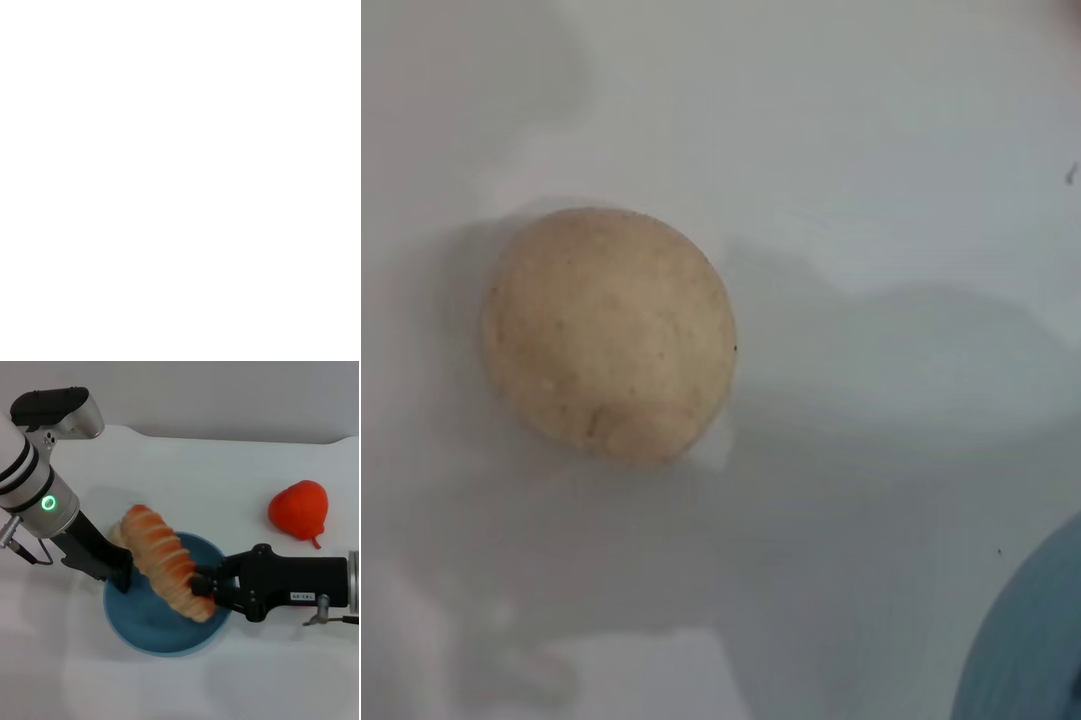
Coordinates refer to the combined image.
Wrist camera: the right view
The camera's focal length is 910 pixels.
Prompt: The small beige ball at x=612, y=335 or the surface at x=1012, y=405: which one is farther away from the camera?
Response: surface at x=1012, y=405

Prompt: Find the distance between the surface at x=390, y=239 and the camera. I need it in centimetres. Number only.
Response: 22.4

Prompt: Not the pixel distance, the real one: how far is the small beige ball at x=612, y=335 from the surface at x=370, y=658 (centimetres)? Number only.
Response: 9.5

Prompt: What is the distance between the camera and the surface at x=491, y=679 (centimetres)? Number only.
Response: 22.2

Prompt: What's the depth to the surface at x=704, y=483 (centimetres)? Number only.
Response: 24.7

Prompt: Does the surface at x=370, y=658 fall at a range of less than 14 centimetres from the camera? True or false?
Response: false

